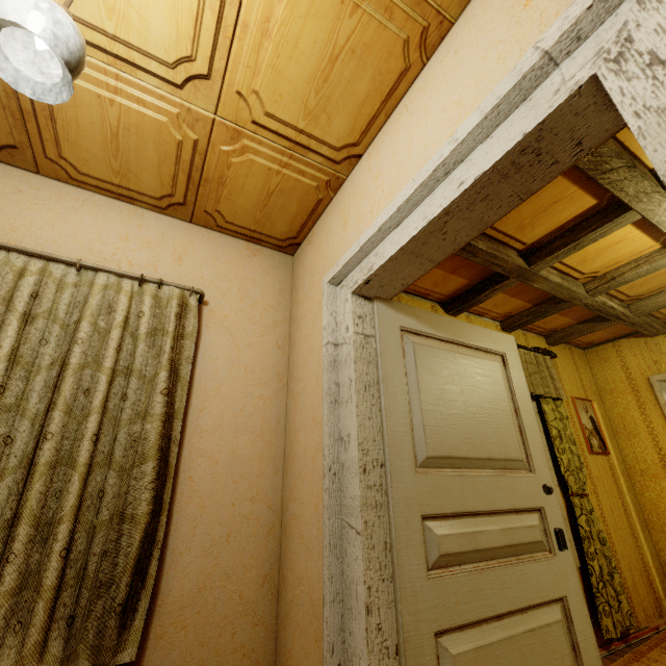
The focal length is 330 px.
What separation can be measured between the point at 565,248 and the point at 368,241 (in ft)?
5.97

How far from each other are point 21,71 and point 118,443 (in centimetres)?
143

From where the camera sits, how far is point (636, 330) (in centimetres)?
404

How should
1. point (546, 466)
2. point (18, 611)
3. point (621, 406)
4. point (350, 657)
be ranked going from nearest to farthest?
point (350, 657)
point (18, 611)
point (546, 466)
point (621, 406)

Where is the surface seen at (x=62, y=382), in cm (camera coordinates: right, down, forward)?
(-125, 23, 154)

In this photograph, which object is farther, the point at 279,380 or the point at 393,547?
the point at 279,380

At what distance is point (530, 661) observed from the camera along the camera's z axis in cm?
132

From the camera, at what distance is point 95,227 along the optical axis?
1.99 metres

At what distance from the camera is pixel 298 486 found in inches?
69.9

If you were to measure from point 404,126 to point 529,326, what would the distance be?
3.19m

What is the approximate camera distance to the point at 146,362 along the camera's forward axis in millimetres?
1729

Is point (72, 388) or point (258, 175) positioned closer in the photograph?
point (72, 388)

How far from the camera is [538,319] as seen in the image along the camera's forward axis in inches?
138

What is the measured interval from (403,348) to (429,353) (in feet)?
0.51

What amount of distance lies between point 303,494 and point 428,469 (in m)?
0.66

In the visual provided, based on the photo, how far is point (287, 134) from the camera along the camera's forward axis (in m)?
1.75

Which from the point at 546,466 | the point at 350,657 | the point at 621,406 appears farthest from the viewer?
the point at 621,406

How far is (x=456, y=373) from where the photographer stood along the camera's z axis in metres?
1.77

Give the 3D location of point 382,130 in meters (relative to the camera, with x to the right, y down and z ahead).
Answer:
(0.26, -1.05, 1.72)

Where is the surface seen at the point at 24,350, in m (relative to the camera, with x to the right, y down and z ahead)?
(-1.38, 0.08, 1.49)

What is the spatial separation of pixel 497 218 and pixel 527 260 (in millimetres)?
1758

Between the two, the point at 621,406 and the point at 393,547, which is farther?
the point at 621,406

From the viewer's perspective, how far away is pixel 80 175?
1.96 m
